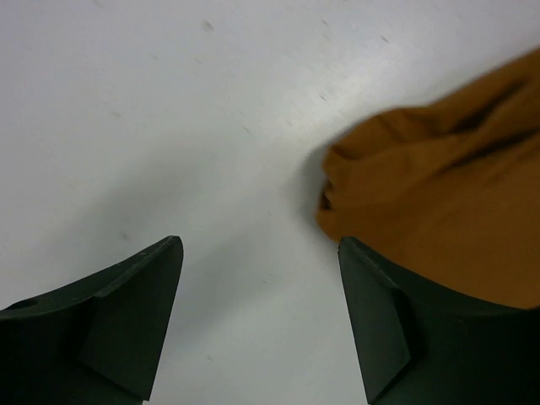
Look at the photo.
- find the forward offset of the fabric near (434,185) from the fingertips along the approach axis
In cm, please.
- about 9.9 centimeters
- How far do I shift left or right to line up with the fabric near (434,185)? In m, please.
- right: 0.140 meters
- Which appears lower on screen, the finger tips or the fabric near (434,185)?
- the finger tips
